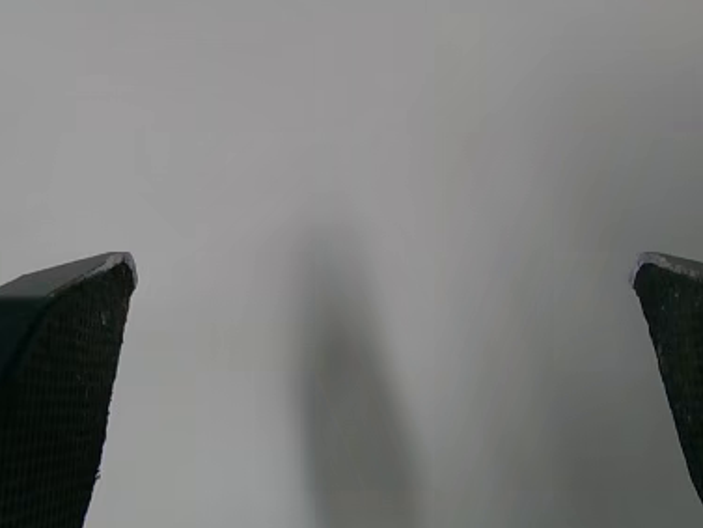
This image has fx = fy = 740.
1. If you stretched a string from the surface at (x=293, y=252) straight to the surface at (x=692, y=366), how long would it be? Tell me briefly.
Estimated: 9.1 centimetres.
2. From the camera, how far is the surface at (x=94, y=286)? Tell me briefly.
The depth is 8.5 centimetres.
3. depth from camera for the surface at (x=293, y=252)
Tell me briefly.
About 16.0 centimetres.
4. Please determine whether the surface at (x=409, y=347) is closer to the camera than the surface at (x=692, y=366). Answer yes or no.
No.
